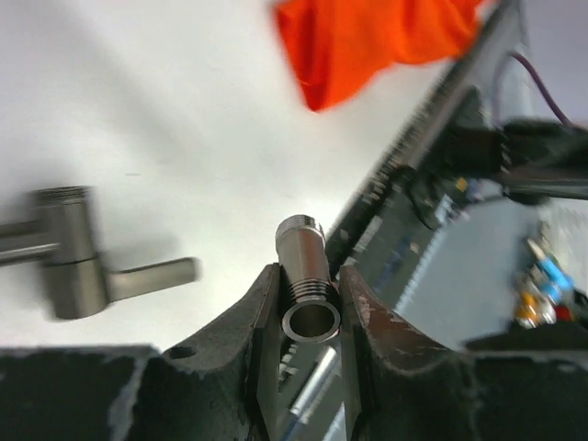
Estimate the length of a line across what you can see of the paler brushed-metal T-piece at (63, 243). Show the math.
Actual span: about 6.5 cm
Edge pixels: (45, 189), (87, 315)
Apparent span = sqrt((87 - 45)^2 + (315 - 189)^2) = 133 px
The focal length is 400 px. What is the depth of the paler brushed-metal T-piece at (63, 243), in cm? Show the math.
Distance from the camera = focal length * actual span / apparent span = 400 * 6.5 / 133 = 19.5 cm
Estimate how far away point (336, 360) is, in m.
0.07
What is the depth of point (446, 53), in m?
0.40
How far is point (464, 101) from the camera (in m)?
0.51
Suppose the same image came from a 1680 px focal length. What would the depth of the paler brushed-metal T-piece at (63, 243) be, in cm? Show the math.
Distance from the camera = focal length * actual span / apparent span = 1680 * 6.5 / 133 = 82.1 cm
